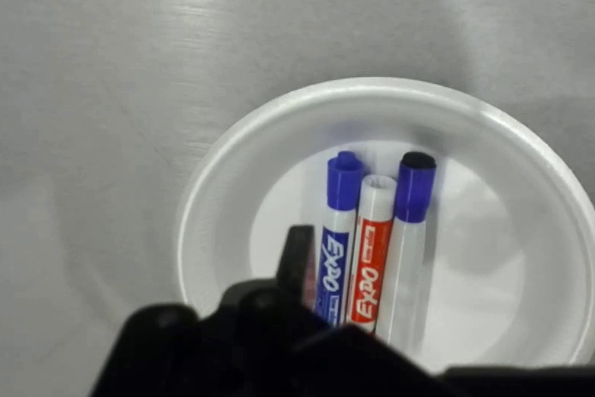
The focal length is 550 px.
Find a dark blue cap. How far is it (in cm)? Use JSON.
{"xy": [417, 164], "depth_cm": 26.6}
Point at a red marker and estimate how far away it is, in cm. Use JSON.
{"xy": [377, 195], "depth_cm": 27.1}
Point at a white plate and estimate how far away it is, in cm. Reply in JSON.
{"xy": [518, 245], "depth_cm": 28.8}
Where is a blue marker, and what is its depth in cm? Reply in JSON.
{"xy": [347, 170], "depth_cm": 27.2}
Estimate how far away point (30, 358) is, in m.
0.382
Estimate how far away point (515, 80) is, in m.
0.259
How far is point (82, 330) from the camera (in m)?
0.365
